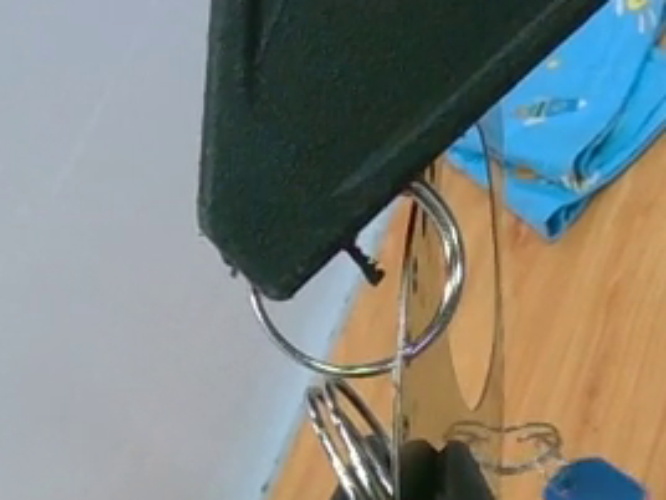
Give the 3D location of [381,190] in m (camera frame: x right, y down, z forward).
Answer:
(0.005, -0.006, 0.107)

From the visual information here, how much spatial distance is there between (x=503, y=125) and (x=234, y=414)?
293 mm

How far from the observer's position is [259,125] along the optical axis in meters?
0.106

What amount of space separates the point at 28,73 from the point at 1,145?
0.052 metres

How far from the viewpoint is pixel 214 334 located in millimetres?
806

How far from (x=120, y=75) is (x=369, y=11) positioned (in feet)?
2.245

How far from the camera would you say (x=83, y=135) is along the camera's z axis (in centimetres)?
75.2

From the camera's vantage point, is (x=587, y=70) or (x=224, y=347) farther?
(x=224, y=347)

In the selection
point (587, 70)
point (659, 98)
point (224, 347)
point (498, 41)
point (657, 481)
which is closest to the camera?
point (498, 41)

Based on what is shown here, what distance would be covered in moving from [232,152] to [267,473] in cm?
74.3

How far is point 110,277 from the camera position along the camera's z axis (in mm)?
761

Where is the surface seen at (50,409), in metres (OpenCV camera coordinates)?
(-0.188, 0.107, 0.733)

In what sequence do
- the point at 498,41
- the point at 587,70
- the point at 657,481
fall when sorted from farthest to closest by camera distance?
the point at 587,70 → the point at 657,481 → the point at 498,41

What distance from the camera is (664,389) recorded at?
0.581 metres

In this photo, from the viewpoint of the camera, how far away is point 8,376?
718 mm

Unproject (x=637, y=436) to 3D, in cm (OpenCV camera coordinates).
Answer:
(16.9, 10.3, 57.9)

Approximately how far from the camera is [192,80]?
2.624 ft

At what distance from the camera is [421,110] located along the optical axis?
0.351 feet

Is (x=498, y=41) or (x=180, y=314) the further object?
(x=180, y=314)

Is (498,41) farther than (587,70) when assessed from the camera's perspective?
No

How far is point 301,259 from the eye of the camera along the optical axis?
0.353 feet

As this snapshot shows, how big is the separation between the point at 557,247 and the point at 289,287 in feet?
2.025
